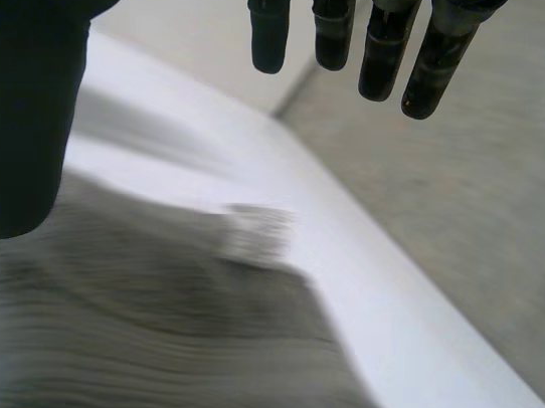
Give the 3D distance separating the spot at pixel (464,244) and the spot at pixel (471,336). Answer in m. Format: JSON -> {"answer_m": 0.133}
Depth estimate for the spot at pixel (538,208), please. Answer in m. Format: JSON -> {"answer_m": 0.549}
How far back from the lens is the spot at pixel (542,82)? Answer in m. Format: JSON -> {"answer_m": 0.574}
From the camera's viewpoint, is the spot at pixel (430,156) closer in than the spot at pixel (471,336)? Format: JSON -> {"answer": false}
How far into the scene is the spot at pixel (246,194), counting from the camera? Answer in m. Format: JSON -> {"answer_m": 0.525}
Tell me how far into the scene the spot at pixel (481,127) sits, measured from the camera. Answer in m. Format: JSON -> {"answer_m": 0.616}
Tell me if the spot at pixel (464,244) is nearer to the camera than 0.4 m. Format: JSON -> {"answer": false}
